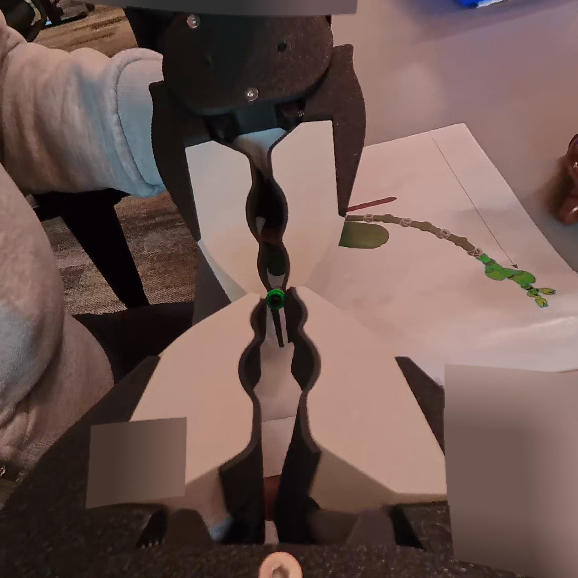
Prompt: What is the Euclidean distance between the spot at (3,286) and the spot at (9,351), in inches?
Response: Somewhere around 1.2in.

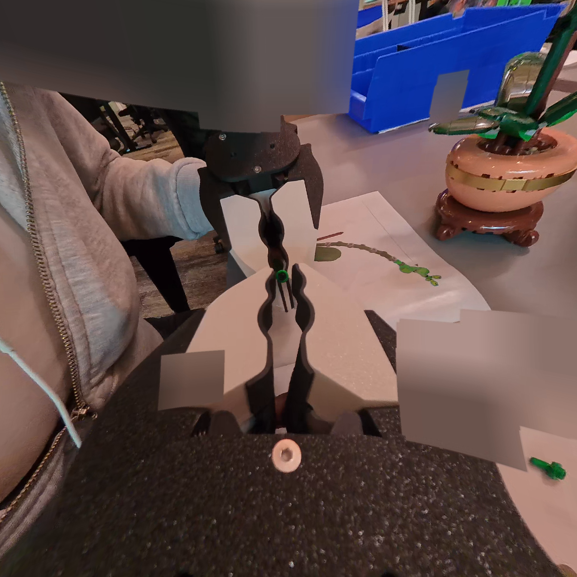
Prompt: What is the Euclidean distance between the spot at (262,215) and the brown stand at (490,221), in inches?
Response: Somewhere around 7.3in.

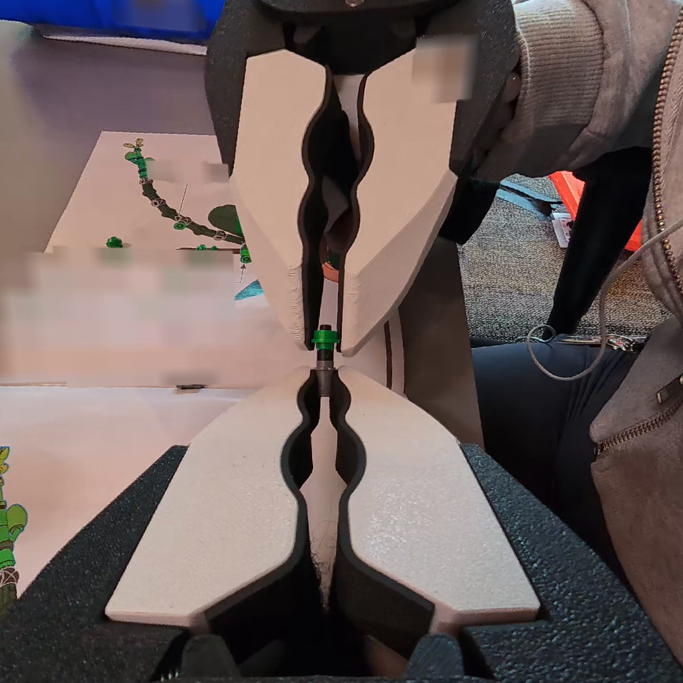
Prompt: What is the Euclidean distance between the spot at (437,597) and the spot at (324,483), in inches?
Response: Somewhere around 4.0in.

